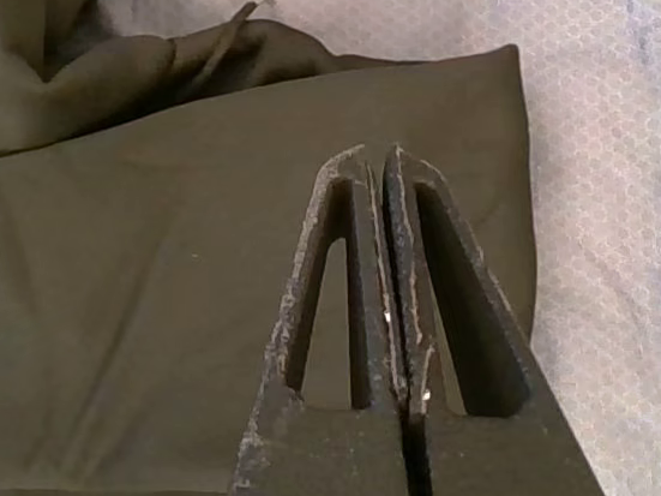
What's the camera depth reading for the garment at pixel (20, 294) in centimeters?
Answer:
The garment at pixel (20, 294) sits about 36.6 centimeters away.
Need depth of the spot at (198, 35) from the camera. Give it in centimeters.
Answer:
I'd estimate 37.2 centimeters.
Taking depth into account, what's the distance between the spot at (185, 57) and the garment at pixel (20, 294) in centimeters?
Answer:
Around 13.8 centimeters, point to point.
Guess how far the spot at (556, 43) is from the lens. Give it in centimeters.
Answer:
39.9 centimeters from the camera.
